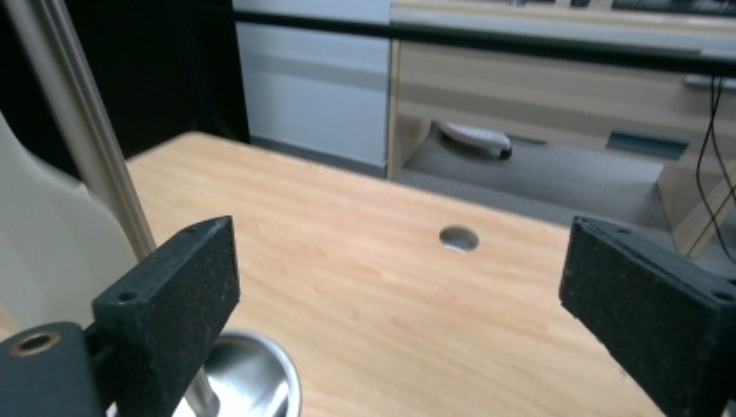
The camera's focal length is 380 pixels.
[request] So how far away from us is point [452, 145] in this picture in centimeters?
[reply] 206.7 centimetres
[request] Say how far point [486, 287] is from point [608, 39]. Answer in centimeters.
[reply] 107.3 centimetres
[request] Find the distance between point [452, 145] and point [474, 185]. Answer in centimeters.
[reply] 41.7 centimetres
[request] For this image, determine the depth of point [462, 365]. Answer in centimeters.
[reply] 33.1 centimetres
[request] What's the camera's distance to point [610, 186] in centimeters?
[reply] 173.7 centimetres
